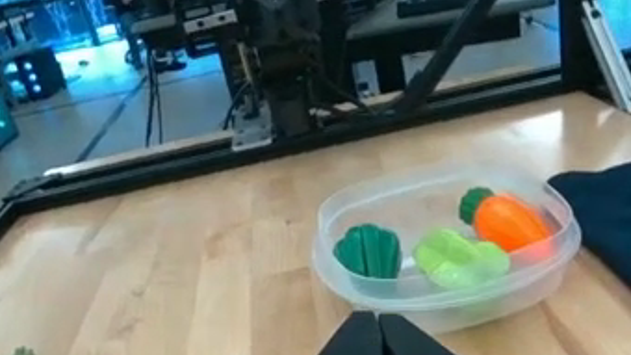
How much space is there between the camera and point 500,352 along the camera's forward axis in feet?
1.137

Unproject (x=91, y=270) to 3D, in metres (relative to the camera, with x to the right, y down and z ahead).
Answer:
(-0.213, 0.089, 0.570)

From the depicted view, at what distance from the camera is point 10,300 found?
21.56 inches

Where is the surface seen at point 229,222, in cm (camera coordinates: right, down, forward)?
(-8.8, 4.6, 61.0)

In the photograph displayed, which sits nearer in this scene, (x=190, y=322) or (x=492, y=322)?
(x=492, y=322)

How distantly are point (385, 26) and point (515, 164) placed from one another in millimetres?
572

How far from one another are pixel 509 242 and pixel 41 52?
5086mm

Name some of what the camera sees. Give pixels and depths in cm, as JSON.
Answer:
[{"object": "orange carrot", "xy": [515, 220], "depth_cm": 41.1}, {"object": "tupperware", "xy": [451, 303], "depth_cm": 34.6}]

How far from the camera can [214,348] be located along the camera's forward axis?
41.3 cm

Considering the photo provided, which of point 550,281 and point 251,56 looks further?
point 251,56

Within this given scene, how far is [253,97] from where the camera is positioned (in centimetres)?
86.2

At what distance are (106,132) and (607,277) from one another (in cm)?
414.8

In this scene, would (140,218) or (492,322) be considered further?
(140,218)

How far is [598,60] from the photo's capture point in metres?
0.708

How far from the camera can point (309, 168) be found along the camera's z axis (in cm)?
70.5

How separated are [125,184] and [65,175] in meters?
0.109

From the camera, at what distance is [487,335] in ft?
1.194

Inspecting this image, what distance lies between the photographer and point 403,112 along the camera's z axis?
767mm
